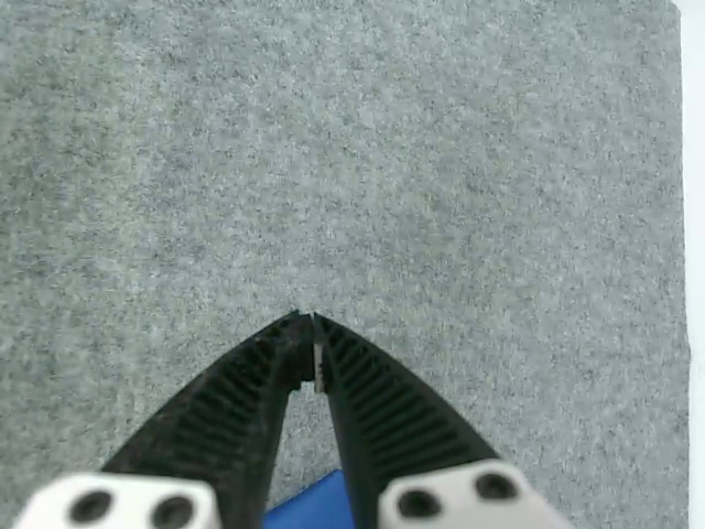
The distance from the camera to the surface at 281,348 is 116 millimetres.
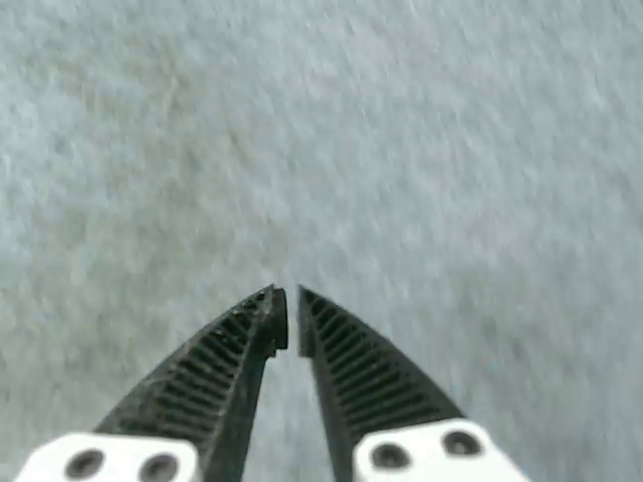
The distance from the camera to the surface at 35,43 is 269 millimetres.
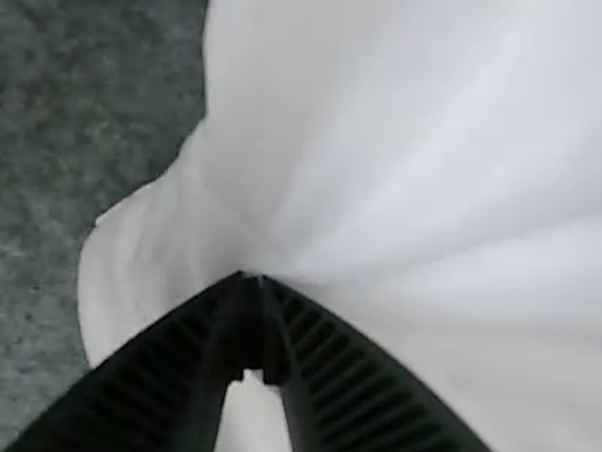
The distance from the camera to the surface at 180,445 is 91 millimetres.
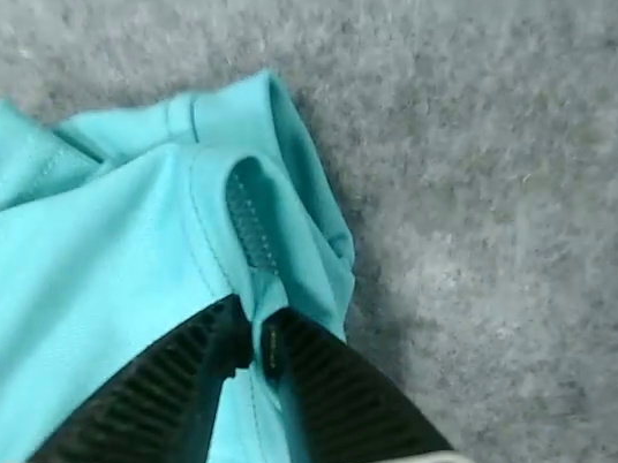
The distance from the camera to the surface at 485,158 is 142 millimetres.
